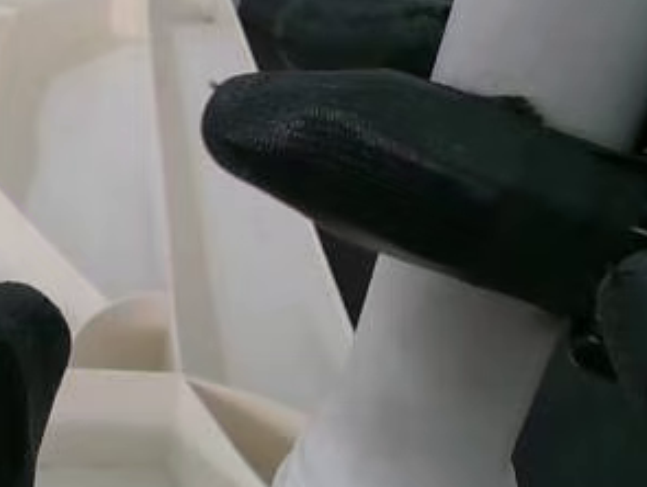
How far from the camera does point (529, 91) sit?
0.145 metres

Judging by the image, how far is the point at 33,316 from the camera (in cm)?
9.6

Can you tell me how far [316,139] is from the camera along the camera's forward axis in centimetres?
12.7

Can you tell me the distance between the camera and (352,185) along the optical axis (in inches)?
5.05

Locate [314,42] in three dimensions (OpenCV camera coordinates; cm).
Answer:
(-0.2, -4.0, 17.9)

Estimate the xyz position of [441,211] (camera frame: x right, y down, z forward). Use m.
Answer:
(0.017, -0.005, 0.129)

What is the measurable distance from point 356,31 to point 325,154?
5.8cm

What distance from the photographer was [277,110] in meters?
0.129

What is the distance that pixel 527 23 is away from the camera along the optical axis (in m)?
0.142

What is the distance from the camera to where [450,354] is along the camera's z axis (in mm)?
172

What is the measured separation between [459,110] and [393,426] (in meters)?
0.079

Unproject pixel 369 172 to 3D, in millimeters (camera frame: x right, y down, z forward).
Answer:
(6, -10, 127)

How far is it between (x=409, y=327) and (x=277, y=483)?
0.064 m

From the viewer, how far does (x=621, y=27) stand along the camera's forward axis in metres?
0.140

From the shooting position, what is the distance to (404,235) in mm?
131
